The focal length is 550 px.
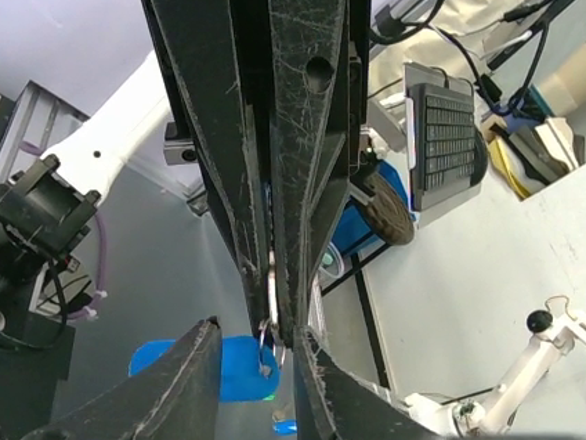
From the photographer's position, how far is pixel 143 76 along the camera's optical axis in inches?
20.14

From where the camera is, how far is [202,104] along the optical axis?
0.157 meters

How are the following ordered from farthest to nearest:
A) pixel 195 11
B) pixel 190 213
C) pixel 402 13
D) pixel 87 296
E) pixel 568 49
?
pixel 568 49
pixel 190 213
pixel 402 13
pixel 87 296
pixel 195 11

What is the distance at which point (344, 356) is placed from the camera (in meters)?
2.494

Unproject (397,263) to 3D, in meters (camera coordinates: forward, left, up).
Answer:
(2.876, -0.546, -0.233)

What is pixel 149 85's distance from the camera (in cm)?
51.2

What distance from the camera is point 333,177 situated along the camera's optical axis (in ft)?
0.682

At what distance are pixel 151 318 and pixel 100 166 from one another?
0.249 meters

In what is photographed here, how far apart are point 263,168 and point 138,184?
683 millimetres

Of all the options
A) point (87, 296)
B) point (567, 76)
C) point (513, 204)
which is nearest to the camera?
point (87, 296)

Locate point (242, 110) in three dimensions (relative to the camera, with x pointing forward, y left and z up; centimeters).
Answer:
(15.8, 1.5, 3.1)

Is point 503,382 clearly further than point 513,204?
No

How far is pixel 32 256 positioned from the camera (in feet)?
1.783

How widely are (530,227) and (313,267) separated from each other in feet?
8.269

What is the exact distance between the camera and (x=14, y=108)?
2.328 ft

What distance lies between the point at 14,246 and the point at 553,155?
103.39 inches

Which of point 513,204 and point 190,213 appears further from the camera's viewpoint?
point 513,204

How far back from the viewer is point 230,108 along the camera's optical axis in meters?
0.157

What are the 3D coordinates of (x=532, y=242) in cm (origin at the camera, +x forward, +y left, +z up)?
(242.5, -105.4, -10.4)

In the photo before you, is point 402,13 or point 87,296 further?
point 402,13

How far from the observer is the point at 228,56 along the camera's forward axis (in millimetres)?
154

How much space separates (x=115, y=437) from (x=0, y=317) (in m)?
0.516

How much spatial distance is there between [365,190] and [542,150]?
155.0 cm
